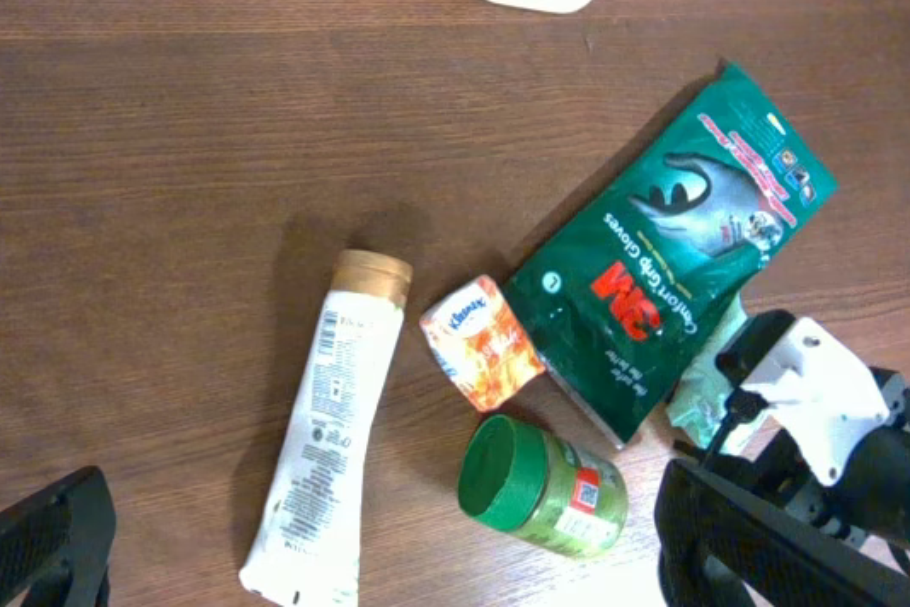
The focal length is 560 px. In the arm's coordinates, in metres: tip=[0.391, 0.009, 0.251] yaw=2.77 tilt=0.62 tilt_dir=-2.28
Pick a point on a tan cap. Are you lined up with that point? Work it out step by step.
Tan cap: at (370, 273)
Spot straight below the gripper: (291, 402)
Offset right in the picture ≈ 0.041 m
Offset up in the picture ≈ 0.076 m
Picture right, in the arm's axes = (cos(yaw), sin(yaw)) = (cos(2.77), sin(2.77)) = (-0.932, 0.363)
Picture up, in the arm's axes = (-sin(yaw), cos(yaw)) = (-0.363, -0.932)
Move = offset right × picture right + offset up × picture up = 0.041 × (-0.932, 0.363) + 0.076 × (-0.363, -0.932) = (-0.066, -0.056) m
Target = tip + move = (0.391, 0.009) + (-0.066, -0.056) = (0.325, -0.047) m
Distance to move = √((-0.066)² + (-0.056)²) = 0.087 m
Lined up (within 0.02 m)? 0.087 ≥ 0.02, so no
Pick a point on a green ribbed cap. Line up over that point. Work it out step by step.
Green ribbed cap: at (501, 478)
Spot straight below the gripper: (291, 402)
Offset right in the picture ≈ 0.117 m
Offset up in the picture ≈ -0.040 m
Picture right, in the arm's axes = (cos(yaw), sin(yaw)) = (cos(2.77), sin(2.77)) = (-0.932, 0.363)
Picture up, in the arm's axes = (-sin(yaw), cos(yaw)) = (-0.363, -0.932)
Move = offset right × picture right + offset up × picture up = 0.117 × (-0.932, 0.363) + (-0.040) × (-0.363, -0.932) = (-0.095, 0.080) m
Target = tip + move = (0.391, 0.009) + (-0.095, 0.080) = (0.296, 0.089) m
Distance to move = √((-0.095)² + 0.080²) = 0.124 m
Lined up already (within 0.02 m)? 0.124 ≥ 0.02, so no
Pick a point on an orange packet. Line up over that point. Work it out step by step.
Orange packet: at (483, 350)
Spot straight below the gripper: (291, 402)
Offset right in the picture ≈ 0.118 m
Offset up in the picture ≈ 0.033 m
Picture right, in the arm's axes = (cos(yaw), sin(yaw)) = (cos(2.77), sin(2.77)) = (-0.932, 0.363)
Picture up, in the arm's axes = (-sin(yaw), cos(yaw)) = (-0.363, -0.932)
Move = offset right × picture right + offset up × picture up = 0.118 × (-0.932, 0.363) + 0.033 × (-0.363, -0.932) = (-0.122, 0.012) m
Target = tip + move = (0.391, 0.009) + (-0.122, 0.012) = (0.269, 0.021) m
Distance to move = √((-0.122)² + 0.012²) = 0.123 m
Lined up already (within 0.02 m)? 0.123 ≥ 0.02, so no
